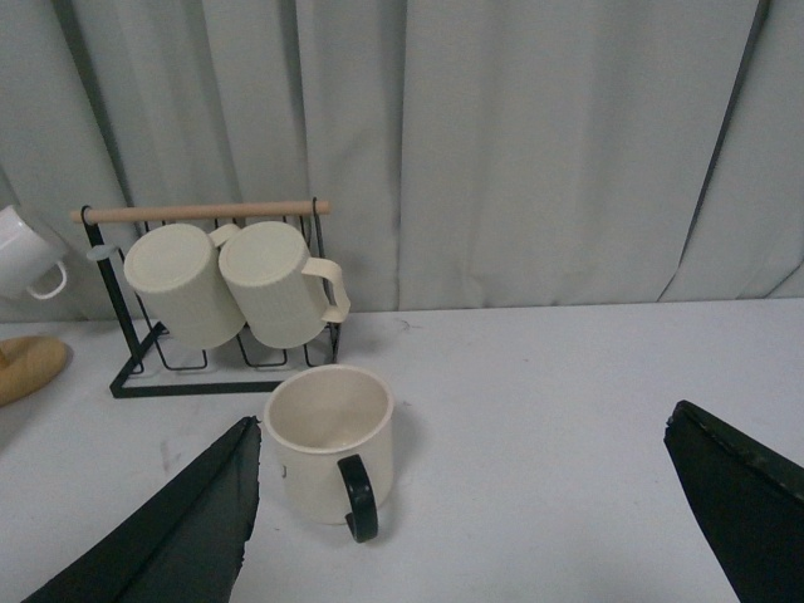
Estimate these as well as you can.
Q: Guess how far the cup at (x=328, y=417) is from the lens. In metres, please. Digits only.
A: 0.424
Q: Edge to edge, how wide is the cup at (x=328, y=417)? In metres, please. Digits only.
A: 0.081
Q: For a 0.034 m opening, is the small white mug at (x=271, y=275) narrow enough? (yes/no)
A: No.
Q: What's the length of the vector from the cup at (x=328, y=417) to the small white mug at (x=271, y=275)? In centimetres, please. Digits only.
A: 12.8
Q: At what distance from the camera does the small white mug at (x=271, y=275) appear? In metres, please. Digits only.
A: 0.405
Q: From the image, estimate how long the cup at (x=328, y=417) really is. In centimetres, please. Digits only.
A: 11.6
